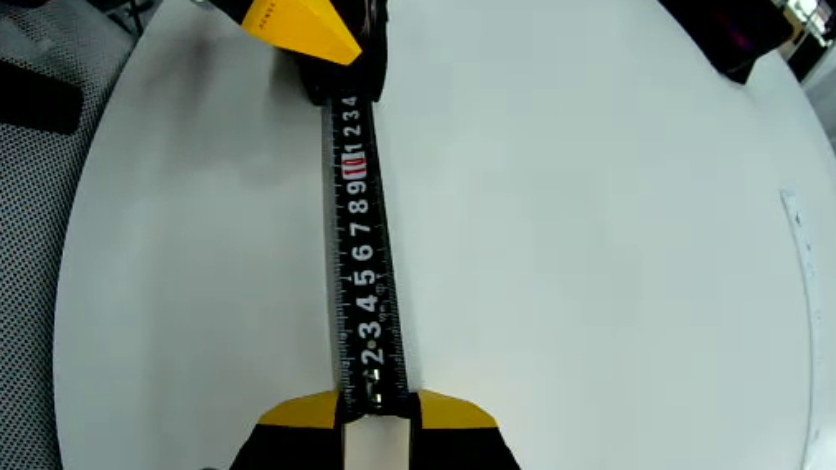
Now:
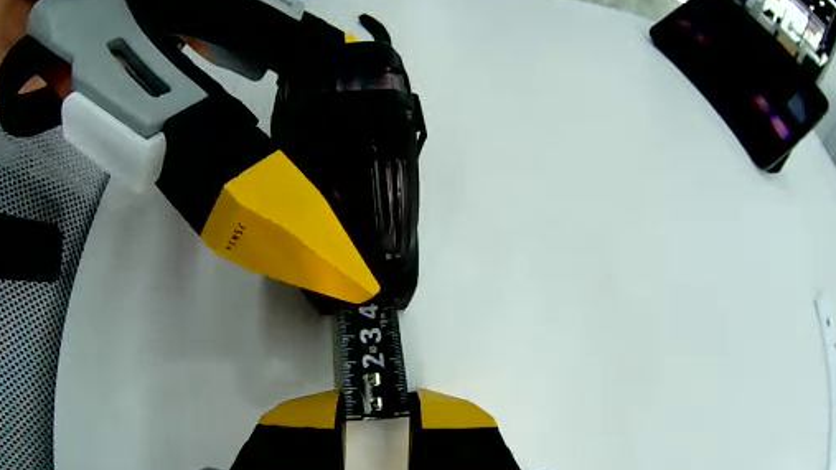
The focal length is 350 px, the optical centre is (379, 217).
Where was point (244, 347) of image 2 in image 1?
[249, 148]
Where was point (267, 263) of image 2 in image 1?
[287, 31]
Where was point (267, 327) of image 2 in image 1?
[269, 131]
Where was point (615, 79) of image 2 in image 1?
out of view
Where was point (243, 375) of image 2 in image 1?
[246, 169]
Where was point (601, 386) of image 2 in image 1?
[557, 185]
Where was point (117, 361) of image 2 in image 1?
[131, 187]
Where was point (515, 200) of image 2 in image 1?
[476, 48]
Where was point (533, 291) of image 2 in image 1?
[490, 106]
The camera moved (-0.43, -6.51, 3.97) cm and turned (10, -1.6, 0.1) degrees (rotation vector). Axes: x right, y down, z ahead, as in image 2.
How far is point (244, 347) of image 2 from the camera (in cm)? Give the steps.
In image 1: (249, 148)
Lens distortion: too large to triangulate
Depth by eye ~ 14.4 cm
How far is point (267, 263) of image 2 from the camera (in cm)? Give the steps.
In image 1: (287, 31)
Lens distortion: too large to triangulate
Depth by eye ~ 9.6 cm
